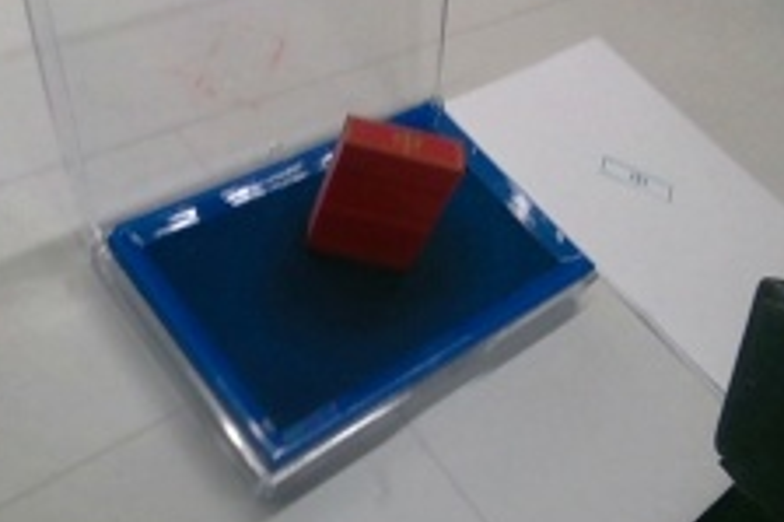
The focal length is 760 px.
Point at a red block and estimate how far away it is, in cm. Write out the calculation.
Position in the image: (397, 169)
Endpoints: (326, 176), (439, 213)
Size in the image = √((439 − 326)² + (213 − 176)²) = 119 px
Physical size ≈ 3.3 cm
Distance = focal length × physical size / size in the image = 760 × 3.3 / 119 = 21.1 cm
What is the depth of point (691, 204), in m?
0.29
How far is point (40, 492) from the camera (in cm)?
18.8
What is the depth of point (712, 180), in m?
0.31
